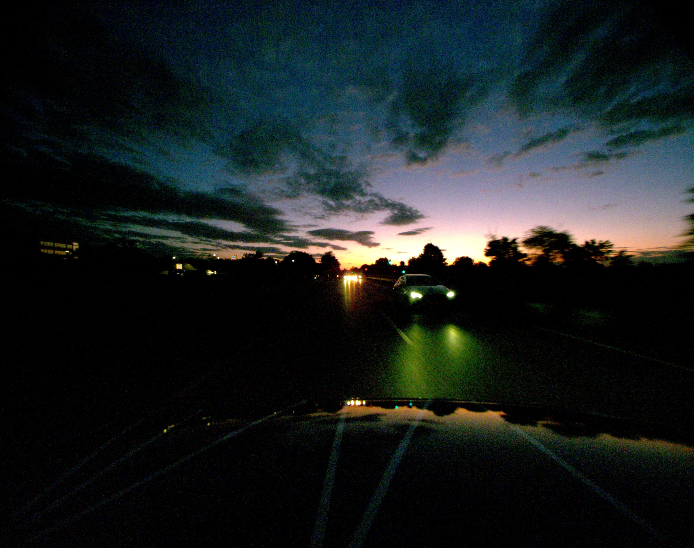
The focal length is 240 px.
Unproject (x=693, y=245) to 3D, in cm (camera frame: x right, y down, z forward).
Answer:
(2172, -194, 1533)

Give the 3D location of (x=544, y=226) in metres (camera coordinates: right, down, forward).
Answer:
(21.47, -5.51, 26.70)

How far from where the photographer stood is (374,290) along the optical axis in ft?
75.7

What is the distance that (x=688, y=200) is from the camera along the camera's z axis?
14095 millimetres

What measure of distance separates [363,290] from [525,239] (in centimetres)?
2036

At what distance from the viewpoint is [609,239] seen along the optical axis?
240 feet

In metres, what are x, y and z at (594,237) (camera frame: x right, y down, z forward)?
(77.27, -12.41, 76.57)

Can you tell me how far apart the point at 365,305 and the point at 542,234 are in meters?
25.3

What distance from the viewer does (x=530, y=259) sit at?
28.0 m

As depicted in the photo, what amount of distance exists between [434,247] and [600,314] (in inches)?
3059

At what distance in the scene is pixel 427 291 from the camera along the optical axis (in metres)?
10.9

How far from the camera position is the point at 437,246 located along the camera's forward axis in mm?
79571

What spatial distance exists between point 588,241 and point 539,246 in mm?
75526

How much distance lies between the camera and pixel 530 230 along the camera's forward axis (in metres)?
27.5

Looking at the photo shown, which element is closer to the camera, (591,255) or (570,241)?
(570,241)

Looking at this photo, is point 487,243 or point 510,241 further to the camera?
point 487,243

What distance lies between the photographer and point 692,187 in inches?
556

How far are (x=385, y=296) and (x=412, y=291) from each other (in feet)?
18.2

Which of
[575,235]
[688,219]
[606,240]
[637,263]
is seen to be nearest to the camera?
[688,219]

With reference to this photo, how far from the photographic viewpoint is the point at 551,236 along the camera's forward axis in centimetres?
2565

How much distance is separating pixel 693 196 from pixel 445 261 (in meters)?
66.4

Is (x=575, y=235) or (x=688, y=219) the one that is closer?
(x=688, y=219)

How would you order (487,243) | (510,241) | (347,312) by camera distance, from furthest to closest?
(487,243), (510,241), (347,312)
